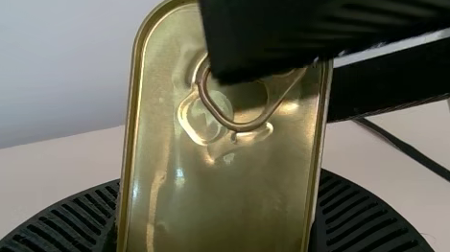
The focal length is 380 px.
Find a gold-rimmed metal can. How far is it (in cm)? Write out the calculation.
Location: (217, 199)
Edge pixels: (124, 159), (317, 184)
Span in pixels = √((317 - 124)² + (184 - 159)²) = 195 px
Real span ≈ 5.2 cm
Depth = focal length · real span / span in pixels = 380 · 5.2 / 195 = 10.1 cm
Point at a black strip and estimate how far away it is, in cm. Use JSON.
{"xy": [409, 150], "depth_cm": 51.7}
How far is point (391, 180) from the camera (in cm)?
45.4
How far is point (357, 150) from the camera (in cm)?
50.0
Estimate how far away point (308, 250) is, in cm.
9.8
